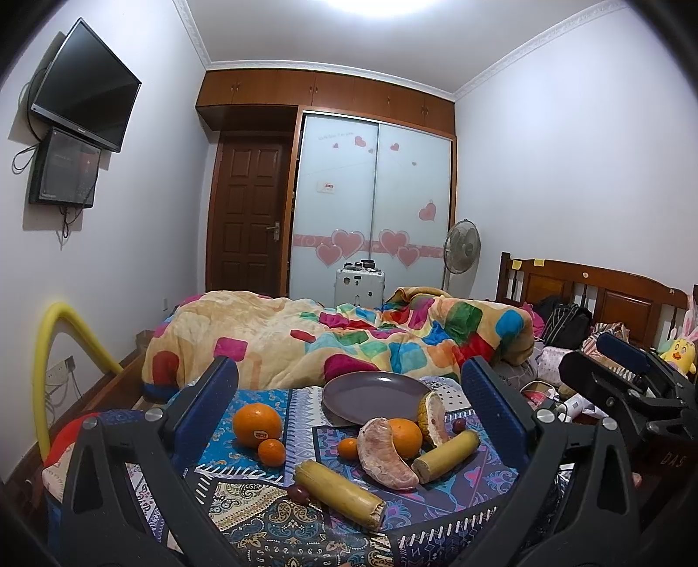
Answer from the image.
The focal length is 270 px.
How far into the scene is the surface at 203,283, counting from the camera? Estimated at 264.2 cm.
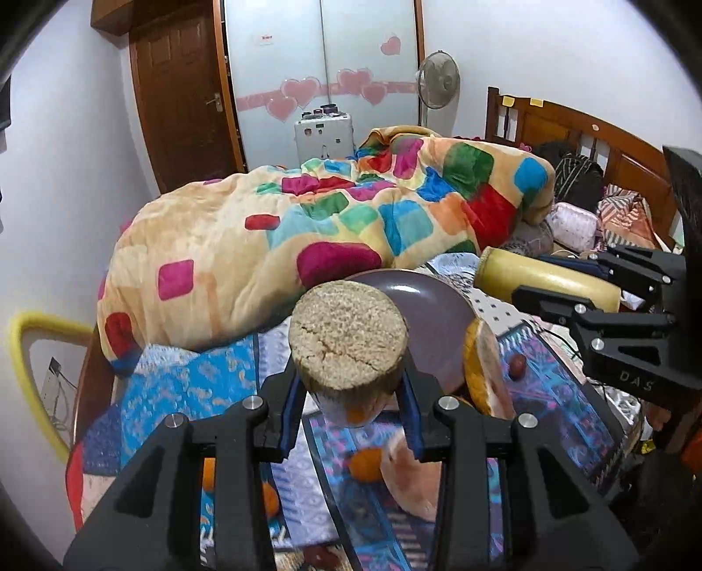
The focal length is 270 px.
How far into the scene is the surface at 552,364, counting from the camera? Estimated at 23.0 cm.
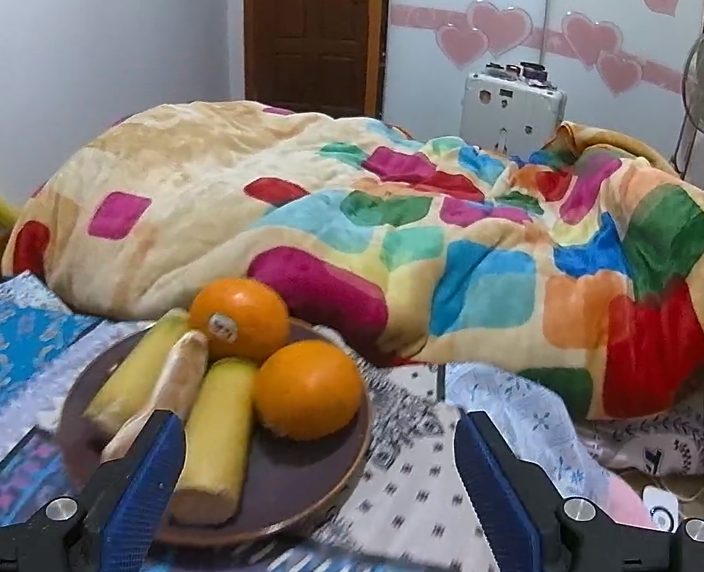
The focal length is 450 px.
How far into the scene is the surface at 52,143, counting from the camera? Estimated at 132.7 cm.
